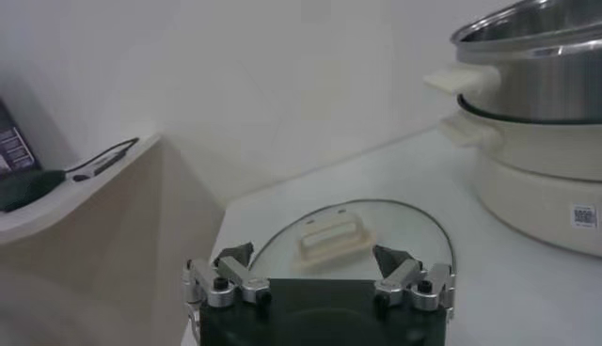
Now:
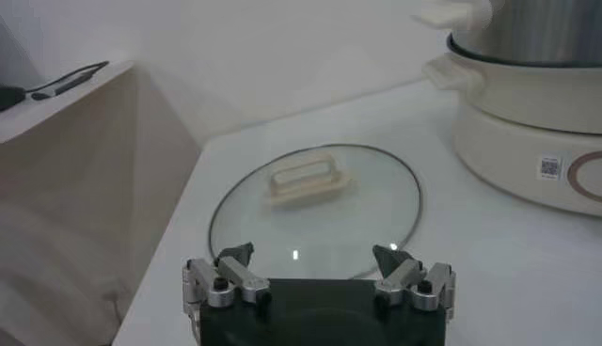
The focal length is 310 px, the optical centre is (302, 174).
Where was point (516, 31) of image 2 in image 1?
[526, 93]
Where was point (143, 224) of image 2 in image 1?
[167, 289]
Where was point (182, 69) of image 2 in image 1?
[205, 138]
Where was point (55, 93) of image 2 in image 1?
[94, 174]
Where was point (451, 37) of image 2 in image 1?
[461, 97]
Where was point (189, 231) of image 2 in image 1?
hidden
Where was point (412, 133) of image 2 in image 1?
[433, 183]
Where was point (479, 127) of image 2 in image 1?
[502, 178]
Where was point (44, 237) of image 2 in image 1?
[70, 309]
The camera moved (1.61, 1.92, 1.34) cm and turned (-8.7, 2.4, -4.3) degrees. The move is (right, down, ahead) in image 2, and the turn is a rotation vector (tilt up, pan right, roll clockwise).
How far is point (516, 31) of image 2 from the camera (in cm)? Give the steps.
Same point in image 1: (526, 93)
Lens distortion: small
Corrected for the turn = (526, 93) rotated by (8.7, -2.4, 4.3) degrees = (524, 61)
Parallax in y = 61 - 31 = 30 px
Pixels from centre = 61 - 174 = -113 px
Depth = (focal length * move down - pixels from centre * move ahead) / parallax = (310 * 1.92 - (-113) * 1.34) / 30 = (595.2 - (-151.42)) / 30 = 746.62 / 30 = 24.9 cm
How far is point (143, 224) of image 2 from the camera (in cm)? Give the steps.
Same point in image 1: (167, 289)
Lens distortion: small
Corrected for the turn = (167, 289) rotated by (8.7, -2.4, 4.3) degrees = (151, 229)
Parallax in x = 151 - 143 = 8 px, too small to triangulate
Estimated depth: about 84.2 cm
